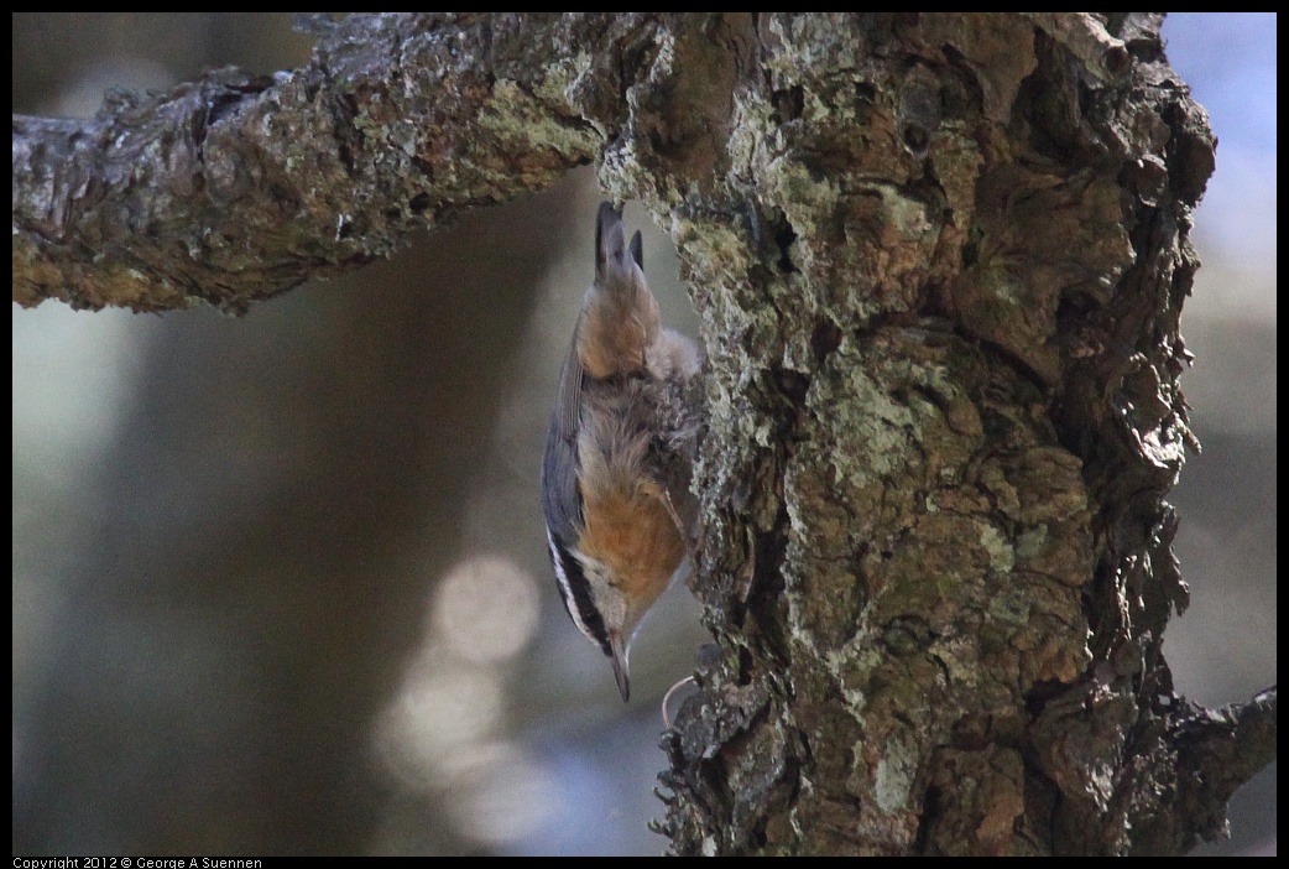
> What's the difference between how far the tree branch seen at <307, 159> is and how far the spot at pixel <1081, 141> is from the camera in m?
0.068
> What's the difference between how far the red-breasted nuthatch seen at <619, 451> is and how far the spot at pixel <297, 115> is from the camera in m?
0.050
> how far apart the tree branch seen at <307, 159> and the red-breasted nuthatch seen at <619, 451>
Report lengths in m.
0.099
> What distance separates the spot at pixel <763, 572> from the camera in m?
0.245
